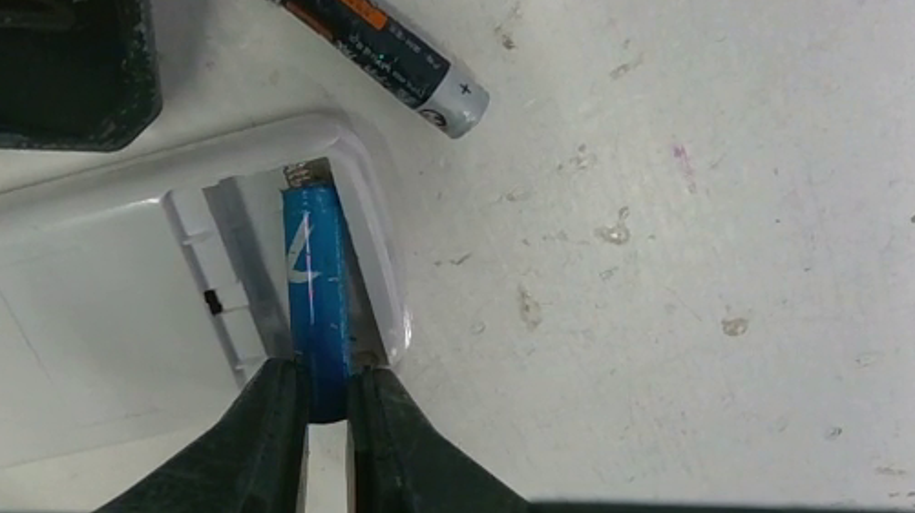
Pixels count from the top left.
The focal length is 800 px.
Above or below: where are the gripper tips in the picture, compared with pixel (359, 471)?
above

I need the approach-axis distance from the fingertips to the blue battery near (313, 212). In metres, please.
0.013 meters

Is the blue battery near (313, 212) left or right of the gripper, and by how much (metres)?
left by 0.002 meters

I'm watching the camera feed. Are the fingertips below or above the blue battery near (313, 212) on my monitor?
below

